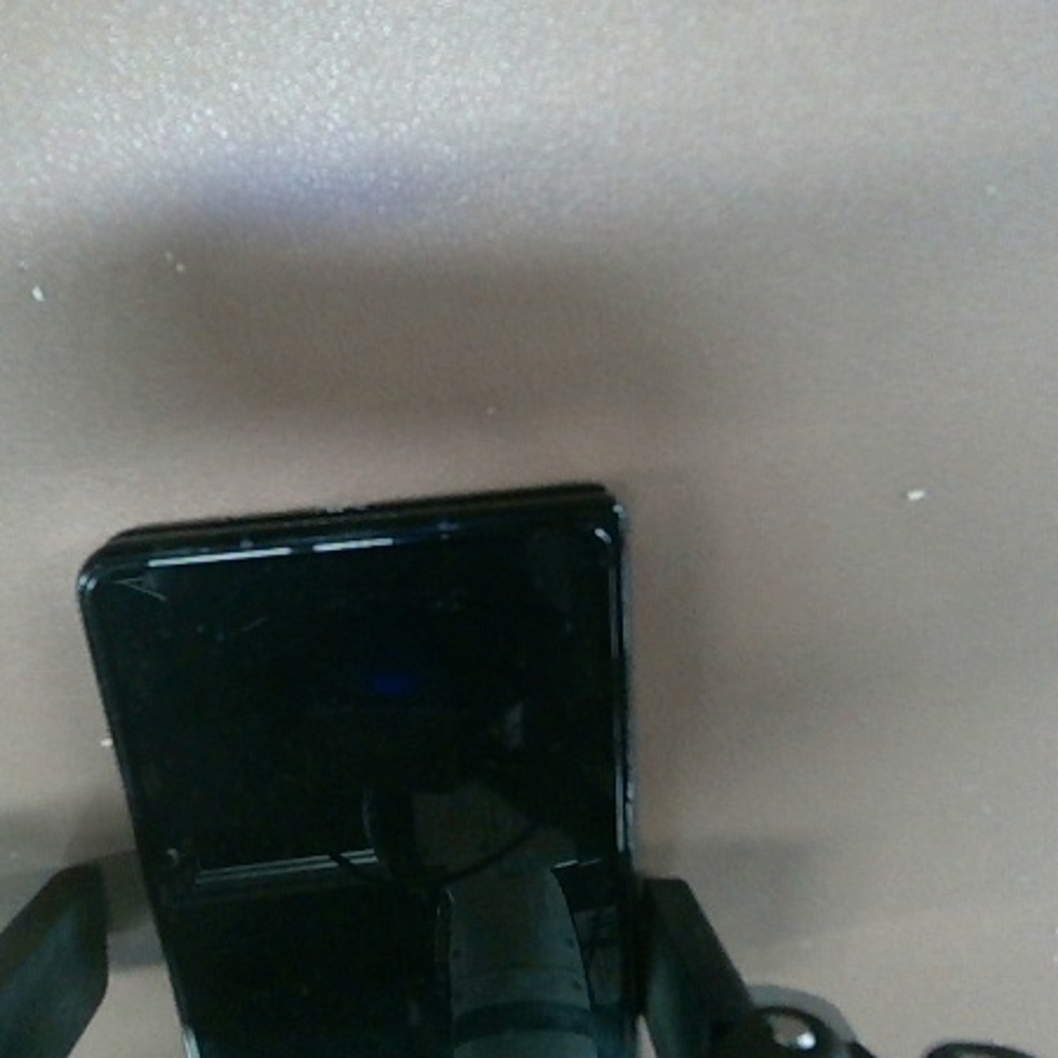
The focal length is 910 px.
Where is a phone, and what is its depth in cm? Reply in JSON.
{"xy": [370, 704], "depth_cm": 12.5}
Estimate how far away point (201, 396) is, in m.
0.12
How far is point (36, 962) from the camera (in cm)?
12.5
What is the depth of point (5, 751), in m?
0.13
